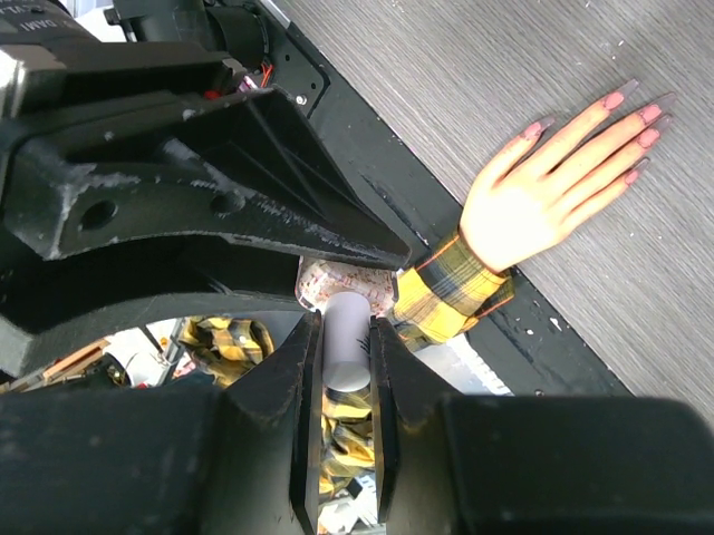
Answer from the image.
Question: What's the range from the camera to the spot at pixel (312, 337), in meters? Just the number.
Answer: 0.113

Question: The spot at pixel (625, 27) — depth, in meters? Just the number.
Answer: 0.286

Question: The spot at pixel (192, 377): less than 0.4m from camera?
Answer: No.

Question: Taking 1.6m as the threshold, is the spot at pixel (131, 346) beyond it from the camera?
Answer: No.

Question: The spot at pixel (408, 96) vs the spot at pixel (307, 158), which is nearer the lens?
Answer: spot at pixel (307, 158)

